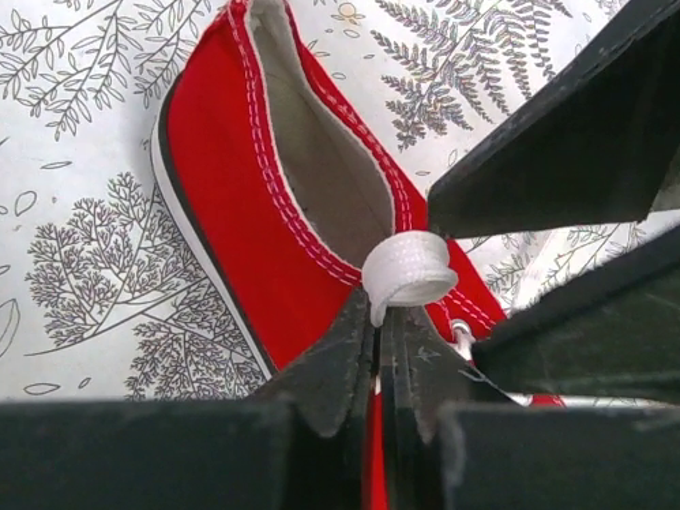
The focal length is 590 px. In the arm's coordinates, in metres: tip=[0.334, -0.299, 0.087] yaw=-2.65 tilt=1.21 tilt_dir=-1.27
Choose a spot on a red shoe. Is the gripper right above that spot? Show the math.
Red shoe: at (285, 187)
Where the gripper would land: (386, 300)
Gap right in the picture ≈ -0.025 m
Gap up in the picture ≈ 0.030 m
Picture right, in the arm's axes = (cos(yaw), sin(yaw)) = (cos(-2.65), sin(-2.65)) = (-0.882, -0.472)
Picture up, in the arm's axes = (-sin(yaw), cos(yaw)) = (0.472, -0.882)
Move = gap right × picture right + gap up × picture up = -0.025 × (-0.882, -0.472) + 0.030 × (0.472, -0.882) = (0.036, -0.015) m
New position = tip + move = (0.334, -0.299) + (0.036, -0.015) = (0.370, -0.314) m
Length of the move = √(0.036² + (-0.015)²) = 0.039 m
Lined up (within 0.02 m)? 0.039 ≥ 0.02, so no
